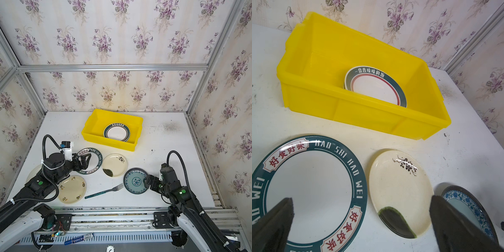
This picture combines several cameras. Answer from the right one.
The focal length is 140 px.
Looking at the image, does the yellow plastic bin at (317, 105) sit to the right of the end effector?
No.
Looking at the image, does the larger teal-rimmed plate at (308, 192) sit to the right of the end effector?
No.
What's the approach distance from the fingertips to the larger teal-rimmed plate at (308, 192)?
Approx. 100 mm.
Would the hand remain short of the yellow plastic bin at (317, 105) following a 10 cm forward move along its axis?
Yes.
